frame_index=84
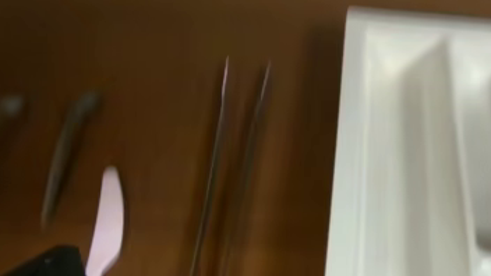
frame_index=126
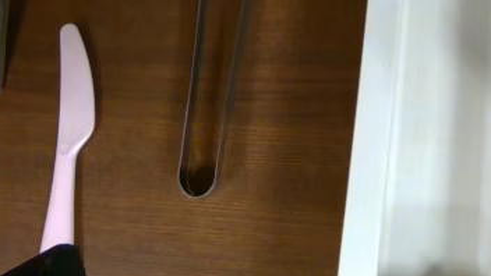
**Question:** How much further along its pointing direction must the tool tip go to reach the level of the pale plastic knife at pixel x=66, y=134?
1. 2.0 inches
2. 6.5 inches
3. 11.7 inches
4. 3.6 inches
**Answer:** 2. 6.5 inches

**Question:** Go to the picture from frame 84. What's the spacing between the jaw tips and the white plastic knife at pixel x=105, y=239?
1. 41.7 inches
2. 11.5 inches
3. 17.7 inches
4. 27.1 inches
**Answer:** 2. 11.5 inches

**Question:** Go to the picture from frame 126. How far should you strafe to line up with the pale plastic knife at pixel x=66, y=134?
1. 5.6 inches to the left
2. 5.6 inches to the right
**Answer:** 1. 5.6 inches to the left

